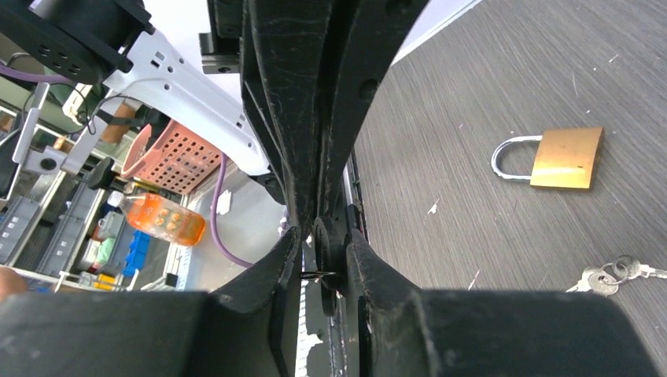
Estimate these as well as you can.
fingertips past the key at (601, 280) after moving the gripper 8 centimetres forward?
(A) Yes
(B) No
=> (A)
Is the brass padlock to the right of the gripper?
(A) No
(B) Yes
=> (B)
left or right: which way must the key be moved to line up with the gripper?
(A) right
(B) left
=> (B)
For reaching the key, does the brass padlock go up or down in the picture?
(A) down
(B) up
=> (A)
